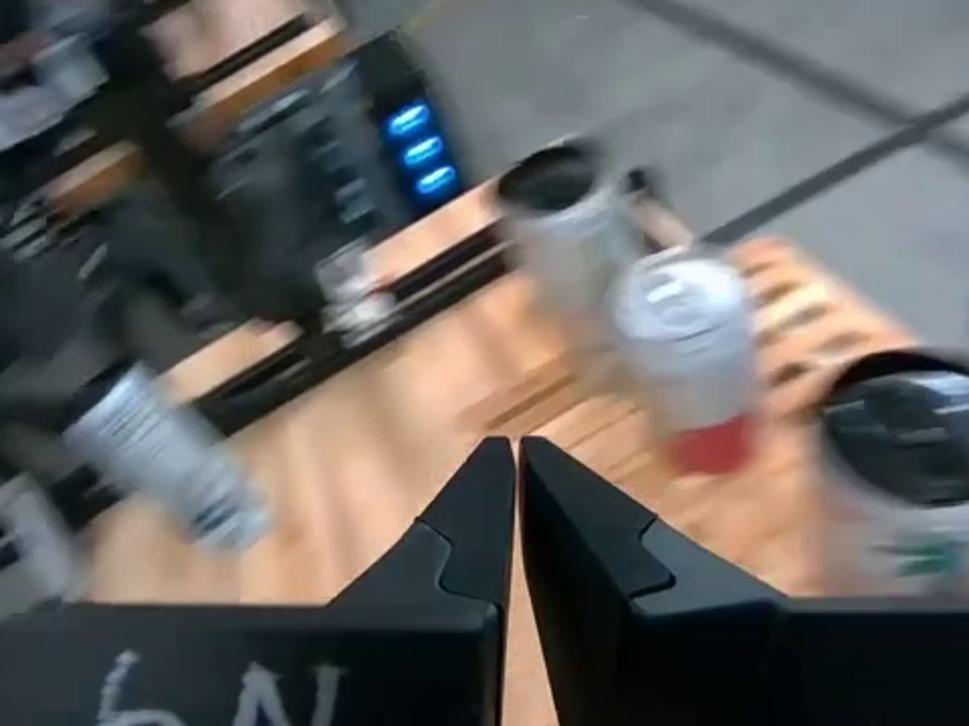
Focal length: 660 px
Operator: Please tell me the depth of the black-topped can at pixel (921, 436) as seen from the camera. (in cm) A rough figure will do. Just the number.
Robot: 18
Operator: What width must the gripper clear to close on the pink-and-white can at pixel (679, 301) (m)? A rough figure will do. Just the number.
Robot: 0.05
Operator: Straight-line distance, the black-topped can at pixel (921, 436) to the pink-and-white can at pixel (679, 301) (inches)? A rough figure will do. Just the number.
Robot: 5
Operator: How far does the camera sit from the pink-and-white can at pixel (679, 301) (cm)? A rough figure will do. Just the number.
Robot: 29
